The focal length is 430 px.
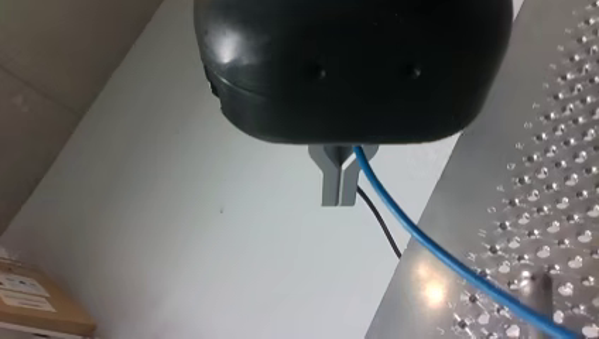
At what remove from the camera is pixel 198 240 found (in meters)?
1.403

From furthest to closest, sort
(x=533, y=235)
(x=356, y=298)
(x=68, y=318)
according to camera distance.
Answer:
(x=68, y=318), (x=356, y=298), (x=533, y=235)

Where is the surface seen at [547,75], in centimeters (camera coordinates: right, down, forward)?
(20.4, -9.0, 36.2)

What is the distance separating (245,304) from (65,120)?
1484mm

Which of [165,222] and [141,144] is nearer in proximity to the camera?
[165,222]

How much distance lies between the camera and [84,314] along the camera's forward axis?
1.439 metres

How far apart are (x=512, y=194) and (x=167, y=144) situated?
1577mm

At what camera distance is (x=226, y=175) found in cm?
148.4

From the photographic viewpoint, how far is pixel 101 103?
213.5 cm

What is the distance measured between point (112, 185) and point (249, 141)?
0.670 meters

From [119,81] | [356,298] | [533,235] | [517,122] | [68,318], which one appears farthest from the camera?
[119,81]

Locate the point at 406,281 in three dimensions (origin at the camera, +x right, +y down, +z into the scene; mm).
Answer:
(80, 78, 337)

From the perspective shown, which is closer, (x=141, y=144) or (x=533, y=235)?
(x=533, y=235)

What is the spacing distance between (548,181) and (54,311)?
1.429 m

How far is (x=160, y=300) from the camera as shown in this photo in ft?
4.467

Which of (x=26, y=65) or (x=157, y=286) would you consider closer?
(x=157, y=286)

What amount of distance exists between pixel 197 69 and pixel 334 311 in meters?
1.265

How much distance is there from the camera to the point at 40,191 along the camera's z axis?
6.650 ft

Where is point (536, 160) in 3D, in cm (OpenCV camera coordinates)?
(18.0, -1.7, 33.5)

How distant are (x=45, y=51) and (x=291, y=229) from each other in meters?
1.526

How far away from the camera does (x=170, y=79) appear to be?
76.47 inches

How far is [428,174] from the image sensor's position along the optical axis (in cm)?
112.2

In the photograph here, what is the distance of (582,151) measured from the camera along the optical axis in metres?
0.321
